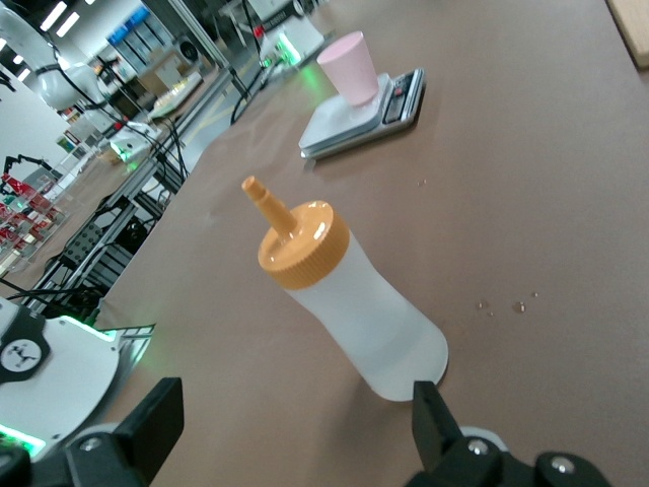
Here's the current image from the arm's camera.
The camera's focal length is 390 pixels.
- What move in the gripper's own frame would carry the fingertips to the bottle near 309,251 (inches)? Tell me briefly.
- It's 0.1 in to the right, 2.1 in up and 1.7 in forward.
